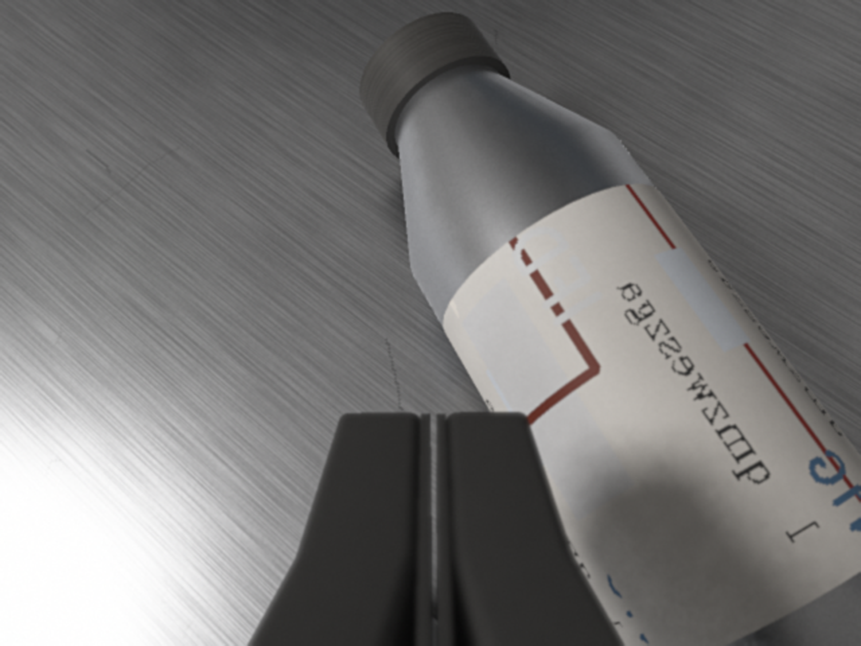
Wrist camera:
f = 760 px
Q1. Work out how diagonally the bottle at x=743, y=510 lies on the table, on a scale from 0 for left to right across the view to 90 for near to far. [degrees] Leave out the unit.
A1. 62

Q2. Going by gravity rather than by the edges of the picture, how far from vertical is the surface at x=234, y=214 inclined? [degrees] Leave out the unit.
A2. 90

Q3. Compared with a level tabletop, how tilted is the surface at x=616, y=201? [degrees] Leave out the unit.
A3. 20

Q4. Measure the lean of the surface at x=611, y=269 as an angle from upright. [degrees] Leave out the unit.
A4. 89

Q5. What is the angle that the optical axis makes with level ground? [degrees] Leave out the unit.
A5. 68

